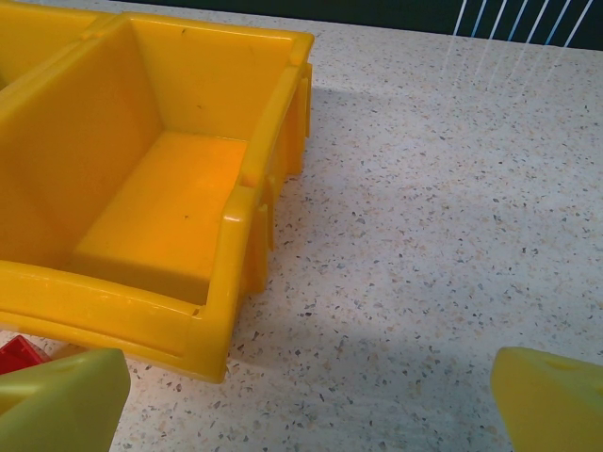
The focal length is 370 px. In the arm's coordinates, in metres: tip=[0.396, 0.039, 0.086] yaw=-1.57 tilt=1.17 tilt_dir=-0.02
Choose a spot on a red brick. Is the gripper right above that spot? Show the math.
Red brick: pixel (19, 353)
Spot straight below the gripper: (302, 434)
Gap right in the picture ~ -0.114 m
Gap up in the picture ~ 0.025 m
Picture right, in the arm's axes = (cos(yaw), sin(yaw)) = (cos(-1.57), sin(-1.57)) = (0.001, -1.000)
Picture up, in the arm's axes = (-sin(yaw), cos(yaw)) = (1.000, 0.001)
Move = gap right * picture right + gap up * picture up = -0.114 * (0.001, -1.000) + 0.025 * (1.000, 0.001) = (0.025, 0.114) m
Target = tip + move = (0.396, 0.039) + (0.025, 0.114) = (0.421, 0.153) m
Length of the move = sqrt(0.025**2 + 0.114**2) = 0.117 m
Lined up (within 0.02 m)? 0.117 >= 0.02, so no
